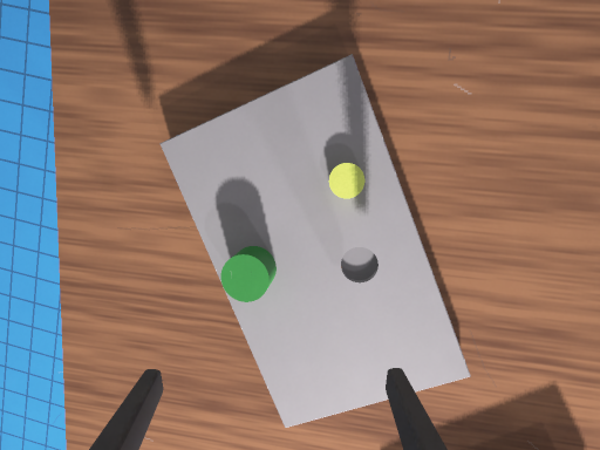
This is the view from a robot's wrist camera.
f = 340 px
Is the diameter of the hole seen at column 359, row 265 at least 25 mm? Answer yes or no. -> No
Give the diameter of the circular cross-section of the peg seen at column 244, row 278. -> Around 20 mm
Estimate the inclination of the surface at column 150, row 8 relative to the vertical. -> Around 90 deg
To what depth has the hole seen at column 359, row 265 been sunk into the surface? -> Around 4 mm
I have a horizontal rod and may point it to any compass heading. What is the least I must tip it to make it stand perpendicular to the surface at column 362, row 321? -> Around 90 deg
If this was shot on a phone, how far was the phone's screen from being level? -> Around 12 deg
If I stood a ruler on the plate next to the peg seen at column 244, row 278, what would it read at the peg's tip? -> Around 16 mm
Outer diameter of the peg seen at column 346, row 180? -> Around 14 mm
